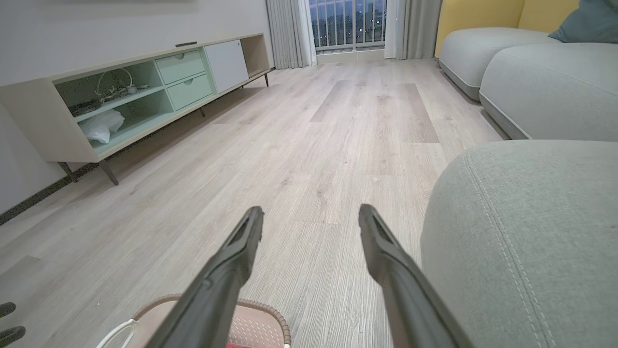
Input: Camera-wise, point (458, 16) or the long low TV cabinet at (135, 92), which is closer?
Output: The long low TV cabinet at (135, 92)
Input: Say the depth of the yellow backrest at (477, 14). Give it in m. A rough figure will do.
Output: 2.11 meters
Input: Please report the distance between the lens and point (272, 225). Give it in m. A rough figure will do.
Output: 0.78 meters
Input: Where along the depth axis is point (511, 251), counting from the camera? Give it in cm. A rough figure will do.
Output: 22 centimeters
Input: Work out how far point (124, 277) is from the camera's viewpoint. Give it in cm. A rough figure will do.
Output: 68 centimeters
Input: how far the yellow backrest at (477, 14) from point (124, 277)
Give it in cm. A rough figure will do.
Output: 307 centimeters
